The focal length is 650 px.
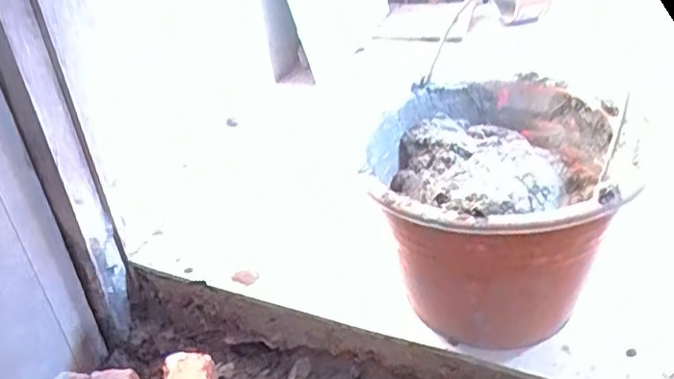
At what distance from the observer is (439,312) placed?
0.635m

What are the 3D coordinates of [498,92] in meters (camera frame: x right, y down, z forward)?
(0.183, -0.110, 0.736)

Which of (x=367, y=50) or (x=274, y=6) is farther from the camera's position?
(x=367, y=50)

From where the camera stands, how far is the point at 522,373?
0.638 m

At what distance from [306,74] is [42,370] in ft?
2.192

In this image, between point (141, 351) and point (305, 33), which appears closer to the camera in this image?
point (141, 351)

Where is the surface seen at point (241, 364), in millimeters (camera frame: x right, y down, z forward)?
(-118, 215, 798)

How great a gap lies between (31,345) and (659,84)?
1420 mm

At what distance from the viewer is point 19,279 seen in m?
0.719

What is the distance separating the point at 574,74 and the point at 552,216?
106.6cm

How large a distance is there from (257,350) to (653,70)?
3.901ft

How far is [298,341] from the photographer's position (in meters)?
0.759

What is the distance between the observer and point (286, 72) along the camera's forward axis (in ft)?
3.877

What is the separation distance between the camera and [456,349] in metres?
0.664

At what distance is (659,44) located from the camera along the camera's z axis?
1.464 meters

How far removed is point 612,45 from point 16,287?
128.2 centimetres

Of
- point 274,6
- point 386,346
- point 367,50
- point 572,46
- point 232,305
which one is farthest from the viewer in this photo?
point 572,46

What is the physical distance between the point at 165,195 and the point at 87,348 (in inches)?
12.18

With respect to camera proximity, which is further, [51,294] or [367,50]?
[367,50]

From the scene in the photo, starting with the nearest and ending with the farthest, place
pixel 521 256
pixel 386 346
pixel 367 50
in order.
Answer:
pixel 521 256 → pixel 386 346 → pixel 367 50

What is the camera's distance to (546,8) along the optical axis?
1.324 meters

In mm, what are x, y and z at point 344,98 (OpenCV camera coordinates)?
(14, -175, 1250)

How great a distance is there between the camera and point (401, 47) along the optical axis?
1.322 m
